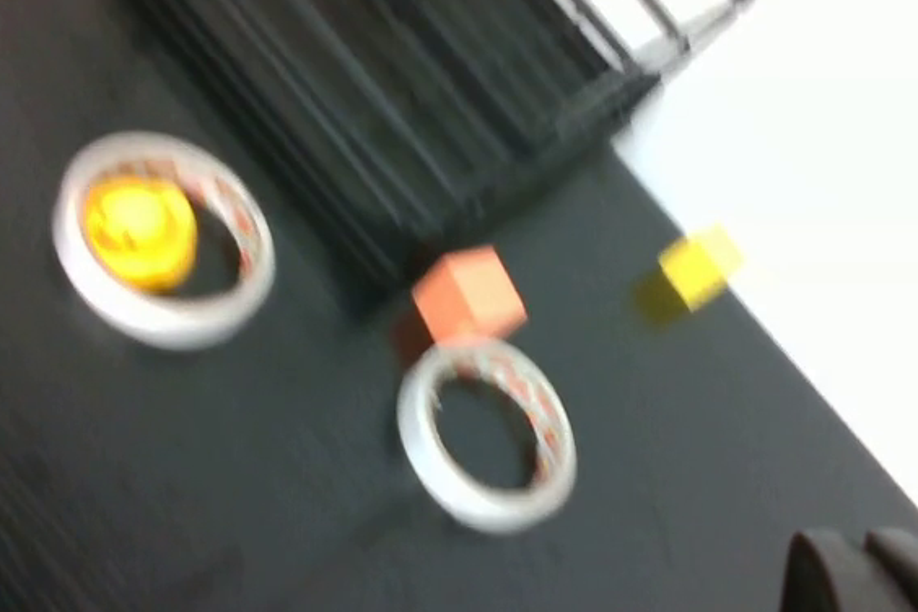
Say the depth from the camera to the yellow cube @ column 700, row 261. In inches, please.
25.7

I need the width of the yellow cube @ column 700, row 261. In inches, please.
2.0

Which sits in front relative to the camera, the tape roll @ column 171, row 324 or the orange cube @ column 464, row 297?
tape roll

